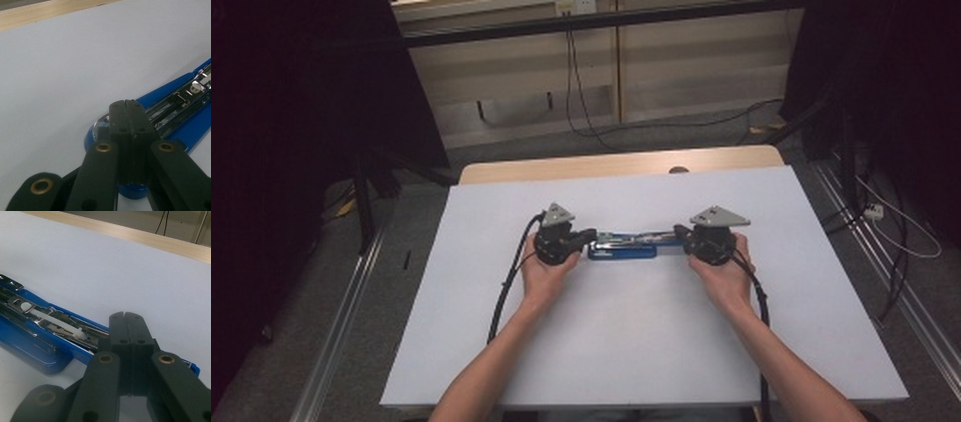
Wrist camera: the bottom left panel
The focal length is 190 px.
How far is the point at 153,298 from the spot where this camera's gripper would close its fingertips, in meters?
0.102

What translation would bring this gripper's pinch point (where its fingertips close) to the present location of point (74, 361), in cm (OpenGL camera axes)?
(-3.4, -2.9, -3.6)

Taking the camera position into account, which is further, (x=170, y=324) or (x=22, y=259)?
(x=22, y=259)

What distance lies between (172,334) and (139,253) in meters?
0.145

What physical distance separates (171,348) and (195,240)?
1325 millimetres

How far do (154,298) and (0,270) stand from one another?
0.187 metres

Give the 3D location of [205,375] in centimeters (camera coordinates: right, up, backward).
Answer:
(7.5, -4.4, -14.2)

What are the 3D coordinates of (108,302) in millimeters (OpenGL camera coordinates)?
(3, 14, -196)

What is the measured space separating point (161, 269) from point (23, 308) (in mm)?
172

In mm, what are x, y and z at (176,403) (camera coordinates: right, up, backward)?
(18, -23, -49)

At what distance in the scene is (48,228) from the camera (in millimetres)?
324

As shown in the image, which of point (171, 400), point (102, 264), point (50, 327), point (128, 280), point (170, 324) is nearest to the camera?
point (171, 400)

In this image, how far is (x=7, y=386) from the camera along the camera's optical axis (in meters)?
0.134

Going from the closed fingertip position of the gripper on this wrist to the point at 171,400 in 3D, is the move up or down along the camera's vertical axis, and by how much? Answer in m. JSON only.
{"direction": "down", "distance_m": 0.017}

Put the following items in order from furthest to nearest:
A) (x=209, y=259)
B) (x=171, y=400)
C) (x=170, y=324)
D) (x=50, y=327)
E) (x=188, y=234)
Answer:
(x=188, y=234) > (x=209, y=259) > (x=170, y=324) > (x=50, y=327) > (x=171, y=400)

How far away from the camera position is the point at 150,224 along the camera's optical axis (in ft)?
4.187

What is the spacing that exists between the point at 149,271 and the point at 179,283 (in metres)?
0.040

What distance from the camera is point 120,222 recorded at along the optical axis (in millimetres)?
1361

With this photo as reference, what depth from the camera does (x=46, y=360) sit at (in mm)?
137

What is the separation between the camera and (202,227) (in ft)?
3.889

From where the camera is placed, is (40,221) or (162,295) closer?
(162,295)

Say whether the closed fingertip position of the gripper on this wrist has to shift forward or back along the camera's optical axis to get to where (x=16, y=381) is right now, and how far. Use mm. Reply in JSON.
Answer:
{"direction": "forward", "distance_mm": 25}

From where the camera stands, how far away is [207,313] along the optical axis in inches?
7.40

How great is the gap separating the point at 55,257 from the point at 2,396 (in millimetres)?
187

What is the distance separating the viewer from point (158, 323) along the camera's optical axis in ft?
0.585

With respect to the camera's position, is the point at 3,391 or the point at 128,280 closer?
the point at 3,391

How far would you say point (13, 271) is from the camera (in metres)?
0.233
